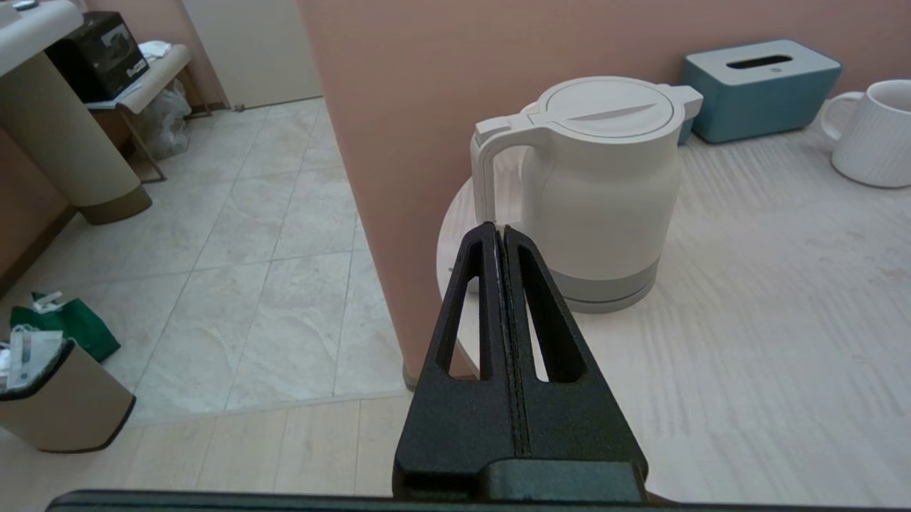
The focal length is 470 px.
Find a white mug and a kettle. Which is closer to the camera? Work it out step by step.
White mug: pixel (871, 157), depth: about 54.8 cm
Kettle: pixel (599, 132), depth: about 35.6 cm
Comparison: 35.6 < 54.8
Closer: kettle
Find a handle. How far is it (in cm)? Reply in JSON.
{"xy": [852, 97], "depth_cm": 56.4}
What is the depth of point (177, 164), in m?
2.198
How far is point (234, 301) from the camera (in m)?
1.533
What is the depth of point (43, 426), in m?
1.110
